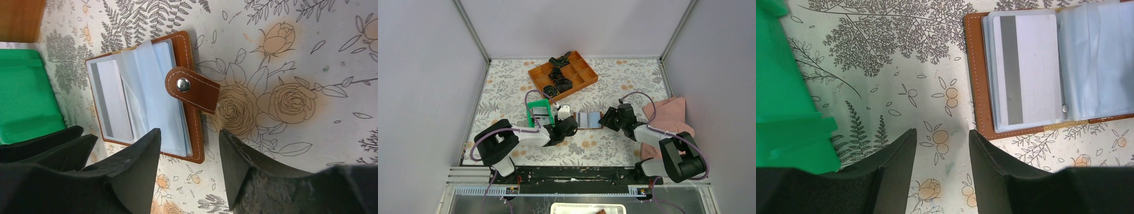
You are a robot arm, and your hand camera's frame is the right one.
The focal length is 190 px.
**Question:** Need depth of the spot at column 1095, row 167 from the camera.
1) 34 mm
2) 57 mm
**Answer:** 1

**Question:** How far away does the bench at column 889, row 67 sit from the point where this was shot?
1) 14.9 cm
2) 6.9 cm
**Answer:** 1

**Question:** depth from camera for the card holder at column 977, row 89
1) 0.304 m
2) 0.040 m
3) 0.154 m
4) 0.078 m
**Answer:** 3

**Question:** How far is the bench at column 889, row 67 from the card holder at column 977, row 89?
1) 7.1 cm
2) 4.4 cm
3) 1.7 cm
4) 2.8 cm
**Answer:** 1

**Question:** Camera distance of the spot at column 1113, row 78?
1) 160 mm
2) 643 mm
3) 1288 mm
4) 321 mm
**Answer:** 1

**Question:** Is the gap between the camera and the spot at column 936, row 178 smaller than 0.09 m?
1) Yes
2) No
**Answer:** 2

